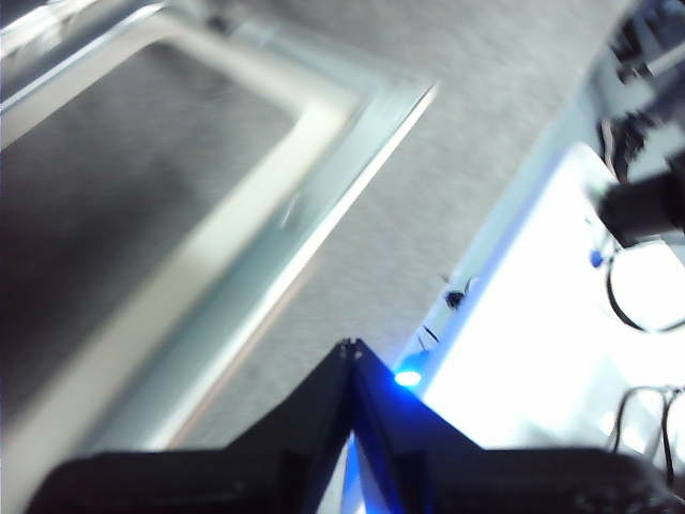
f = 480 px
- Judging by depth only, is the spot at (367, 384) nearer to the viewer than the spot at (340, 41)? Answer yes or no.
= yes
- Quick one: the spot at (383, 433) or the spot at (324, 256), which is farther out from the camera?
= spot at (324, 256)
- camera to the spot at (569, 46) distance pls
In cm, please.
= 52.7
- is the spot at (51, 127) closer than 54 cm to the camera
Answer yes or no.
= yes
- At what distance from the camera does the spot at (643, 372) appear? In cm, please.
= 48.4
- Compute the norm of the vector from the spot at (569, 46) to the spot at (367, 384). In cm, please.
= 54.8
